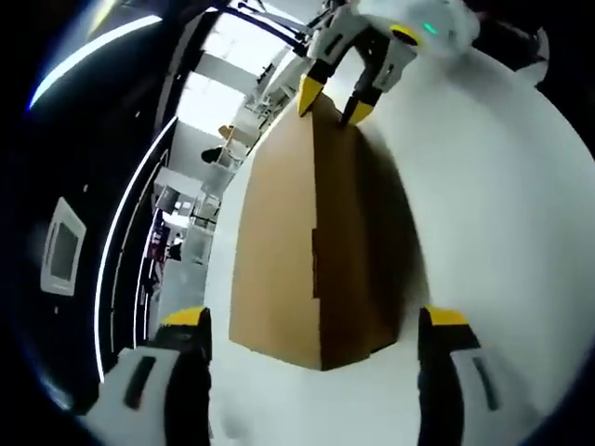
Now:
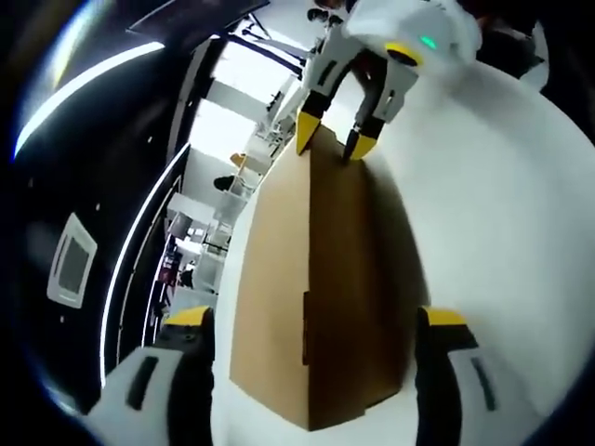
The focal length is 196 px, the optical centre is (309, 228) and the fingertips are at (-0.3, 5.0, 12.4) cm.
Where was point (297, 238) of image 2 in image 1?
[302, 196]
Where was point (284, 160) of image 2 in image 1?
[283, 124]
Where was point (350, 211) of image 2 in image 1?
[348, 170]
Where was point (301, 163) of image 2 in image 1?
[303, 124]
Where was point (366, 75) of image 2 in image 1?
[368, 51]
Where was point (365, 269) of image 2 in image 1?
[364, 225]
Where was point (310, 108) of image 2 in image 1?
[315, 74]
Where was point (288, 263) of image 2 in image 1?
[294, 222]
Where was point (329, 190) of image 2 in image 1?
[330, 149]
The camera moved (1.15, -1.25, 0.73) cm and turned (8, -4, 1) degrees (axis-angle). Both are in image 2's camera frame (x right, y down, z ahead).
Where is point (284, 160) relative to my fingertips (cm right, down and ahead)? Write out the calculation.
In image 1: (283, 124)
Lens distortion: too large to triangulate
Depth ≈ 24.9 cm
Right of the camera ≈ -3.3 cm
Down from the camera ≈ -9.1 cm
Offset = (right, down, depth) - fingertips = (-3.3, -9.1, 24.9) - (-0.3, 5.0, 12.4) = (-3.0, -14.1, 12.5) cm
Is that point where the fingertips would close? no
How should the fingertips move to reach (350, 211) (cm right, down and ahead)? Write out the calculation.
In image 1: (348, 170)
Lens distortion: too large to triangulate
Depth ≈ 17.7 cm
Right of the camera = (x - centre x) · depth / focal length = (350 - 309) · 17.7 / 196 = 3.7 cm
Down from the camera = (y - centre y) · depth / focal length = (211 - 228) · 17.7 / 196 = -1.5 cm
Offset = (right, down, depth) - fingertips = (3.7, -1.5, 17.7) - (-0.3, 5.0, 12.4) = (4.0, -6.5, 5.3) cm
Is that point where the fingertips would close? no
